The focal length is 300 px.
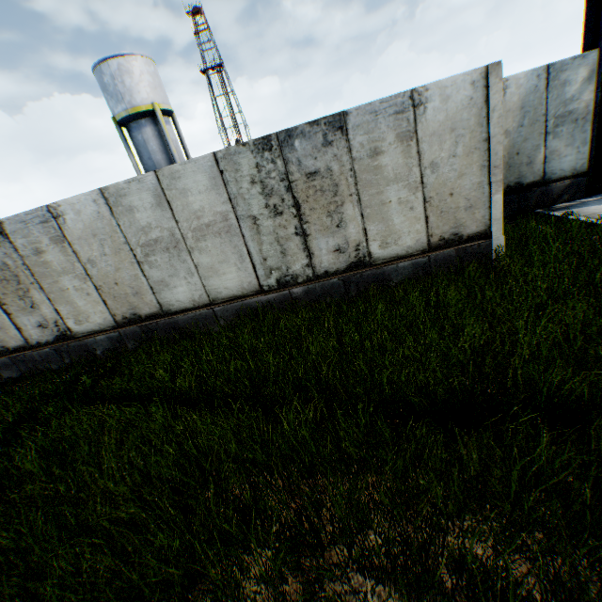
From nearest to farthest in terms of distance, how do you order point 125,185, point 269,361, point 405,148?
point 269,361 → point 405,148 → point 125,185

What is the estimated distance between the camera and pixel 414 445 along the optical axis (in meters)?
3.07

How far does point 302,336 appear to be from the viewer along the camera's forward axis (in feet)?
18.9

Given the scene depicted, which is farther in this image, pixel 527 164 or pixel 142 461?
pixel 527 164

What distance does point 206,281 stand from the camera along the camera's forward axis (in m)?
6.71

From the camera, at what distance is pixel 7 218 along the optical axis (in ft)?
20.5

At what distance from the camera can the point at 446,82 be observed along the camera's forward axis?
5109 millimetres

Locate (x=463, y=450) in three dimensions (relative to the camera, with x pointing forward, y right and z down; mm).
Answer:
(2742, 1478, 1358)

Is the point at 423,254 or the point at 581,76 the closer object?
the point at 423,254

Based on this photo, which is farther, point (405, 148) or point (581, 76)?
point (581, 76)

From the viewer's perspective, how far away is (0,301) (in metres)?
7.05

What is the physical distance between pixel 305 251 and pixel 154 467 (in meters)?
4.50

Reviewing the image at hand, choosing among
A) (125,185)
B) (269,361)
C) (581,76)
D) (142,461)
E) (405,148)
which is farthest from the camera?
(581,76)

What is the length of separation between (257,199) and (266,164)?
26.8 inches

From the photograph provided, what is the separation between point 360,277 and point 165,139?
22222mm

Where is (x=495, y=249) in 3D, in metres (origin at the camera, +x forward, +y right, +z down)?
(6.12, 3.95, -1.04)

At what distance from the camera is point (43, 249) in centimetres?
651

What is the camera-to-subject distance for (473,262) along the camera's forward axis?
20.4ft

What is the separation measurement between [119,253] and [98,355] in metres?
2.86

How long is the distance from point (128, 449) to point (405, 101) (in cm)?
684

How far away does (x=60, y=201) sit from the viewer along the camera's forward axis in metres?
6.09

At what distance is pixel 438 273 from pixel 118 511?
6.46m

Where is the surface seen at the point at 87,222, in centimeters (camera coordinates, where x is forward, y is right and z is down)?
(625, -442, -163)
